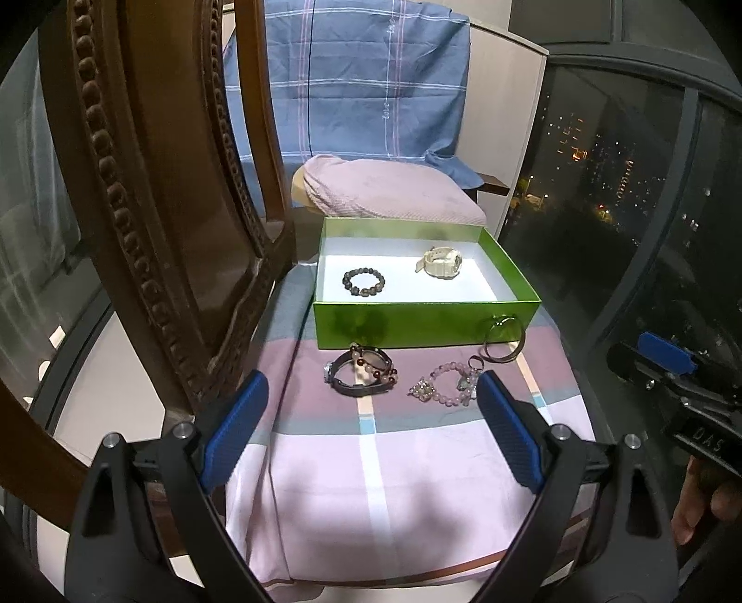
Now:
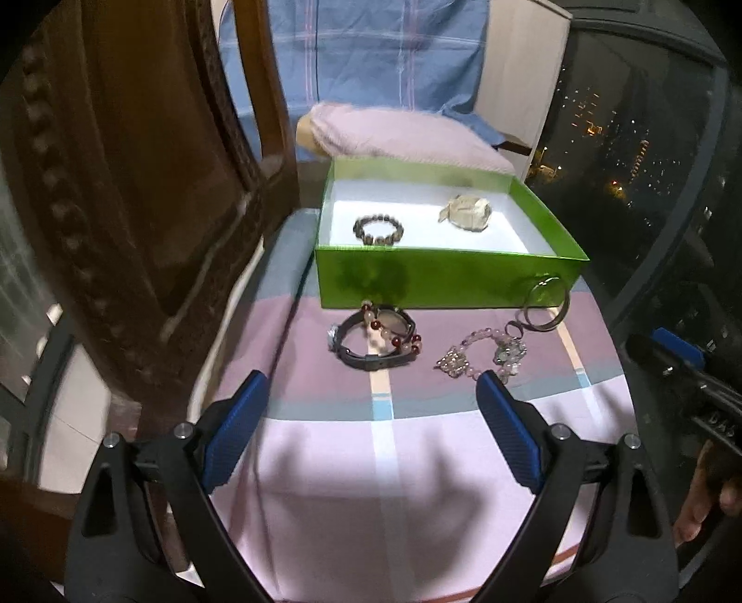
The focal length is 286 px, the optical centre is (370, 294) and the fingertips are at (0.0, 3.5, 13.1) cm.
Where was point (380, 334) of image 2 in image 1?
[364, 369]
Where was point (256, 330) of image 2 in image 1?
[268, 366]
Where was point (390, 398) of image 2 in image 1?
[373, 417]
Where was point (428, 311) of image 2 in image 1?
[403, 350]
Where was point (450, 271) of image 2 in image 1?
[422, 318]
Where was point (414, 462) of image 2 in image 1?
[393, 467]
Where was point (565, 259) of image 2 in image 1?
[518, 302]
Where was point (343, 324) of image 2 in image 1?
[336, 361]
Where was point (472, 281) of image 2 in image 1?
[440, 325]
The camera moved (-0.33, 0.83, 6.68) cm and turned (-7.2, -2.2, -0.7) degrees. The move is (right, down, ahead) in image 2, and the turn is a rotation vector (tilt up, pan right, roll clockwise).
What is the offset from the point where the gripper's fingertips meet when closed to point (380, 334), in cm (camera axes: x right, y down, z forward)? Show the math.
Match in image 1: (364, 369)
Lens distortion: small
Without the rotation = (364, 369) rotated by (7.2, 2.2, 0.7) degrees = (374, 332)
Parallax in x = 374 - 380 = -6 px, too small to triangulate
Estimated depth ~ 24.9 cm
Right of the camera = (x - centre x) * depth / focal length = (380 - 370) * 24.9 / 286 = 0.9 cm
Down from the camera = (y - centre y) * depth / focal length = (334 - 294) * 24.9 / 286 = 3.5 cm
From the fingertips = (right, down, depth) - fingertips = (0.9, 3.5, 24.9) - (0.0, 3.5, 13.1) = (0.9, 0.0, 11.8) cm
Between the fingers? no
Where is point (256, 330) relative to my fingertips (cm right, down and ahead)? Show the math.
Match in image 1: (268, 366)
Lens distortion: too large to triangulate
Estimated depth ~ 21.0 cm
Right of the camera ~ -9.0 cm
Down from the camera ~ 2.9 cm
From the fingertips = (right, down, depth) - fingertips = (-9.0, 2.9, 21.0) - (0.0, 3.5, 13.1) = (-9.0, -0.6, 7.9) cm
Between the fingers? no
